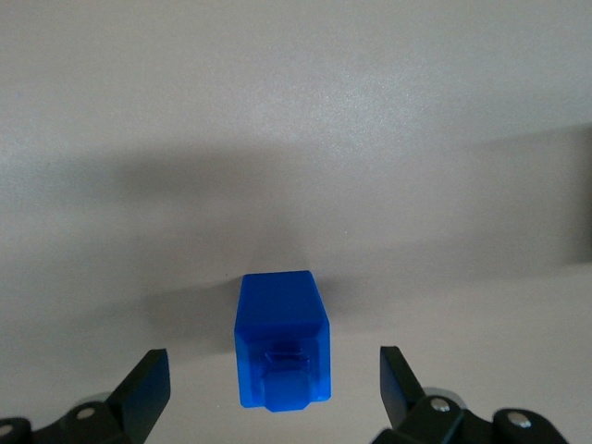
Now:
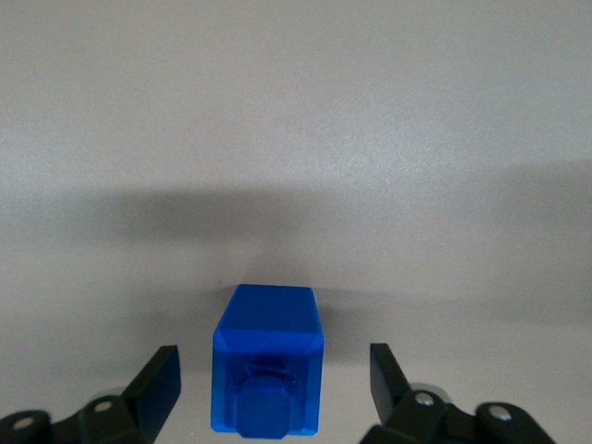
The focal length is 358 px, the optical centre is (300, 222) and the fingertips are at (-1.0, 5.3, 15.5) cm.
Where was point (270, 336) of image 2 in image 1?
[283, 326]
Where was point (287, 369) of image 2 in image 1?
[301, 352]
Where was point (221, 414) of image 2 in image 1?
[249, 395]
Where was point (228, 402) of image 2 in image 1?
[255, 383]
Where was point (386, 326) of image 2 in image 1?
[381, 295]
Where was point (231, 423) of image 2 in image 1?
[260, 400]
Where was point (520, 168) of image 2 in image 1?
[489, 142]
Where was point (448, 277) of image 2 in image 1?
[431, 247]
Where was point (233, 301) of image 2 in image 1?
[243, 296]
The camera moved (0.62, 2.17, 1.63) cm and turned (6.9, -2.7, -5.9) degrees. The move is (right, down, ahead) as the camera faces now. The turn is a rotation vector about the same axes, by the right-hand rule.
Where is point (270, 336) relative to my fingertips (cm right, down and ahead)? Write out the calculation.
Same point in image 1: (283, 326)
Lens distortion: small
Without the rotation = (283, 326) rotated by (-6.9, 2.7, 5.9) degrees = (286, 373)
Disparity in y = 373 - 336 = 37 px
Pixels from centre = 373 - 222 = 151 px
Depth = (focal length · move down - pixels from centre · move ahead) / disparity = (358 · 2.17 - 151 · 1.63) / 37 = (776.86 - 246.13) / 37 = 530.73 / 37 = 14.3 cm
Right of the camera = (x - centre x) · depth / focal length = (270 - 300) · 14.3 / 358 = -1.2 cm
Down from the camera = (y - centre y) · depth / focal length = (336 - 222) · 14.3 / 358 = 4.6 cm
Offset = (right, down, depth) - fingertips = (-1.2, 4.6, 14.3) - (-1.0, 5.3, 15.5) = (-0.2, -0.7, -1.2) cm
If I closed now, would that point be between the fingertips? yes
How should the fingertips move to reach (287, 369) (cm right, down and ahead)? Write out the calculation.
Same point in image 1: (301, 352)
Lens distortion: small
Without the rotation = (301, 352) rotated by (-6.9, 2.7, 5.9) degrees = (302, 404)
Disparity in y = 404 - 369 = 35 px
Pixels from centre = 404 - 222 = 182 px
Depth = (focal length · move down - pixels from centre · move ahead) / disparity = (358 · 2.17 - 182 · 1.63) / 35 = (776.86 - 296.66) / 35 = 480.2 / 35 = 13.7 cm
Right of the camera = (x - centre x) · depth / focal length = (287 - 300) · 13.7 / 358 = -0.5 cm
Down from the camera = (y - centre y) · depth / focal length = (369 - 222) · 13.7 / 358 = 5.6 cm
Offset = (right, down, depth) - fingertips = (-0.5, 5.6, 13.7) - (-1.0, 5.3, 15.5) = (0.5, 0.3, -1.8) cm
If I closed now, would that point be between the fingertips? yes
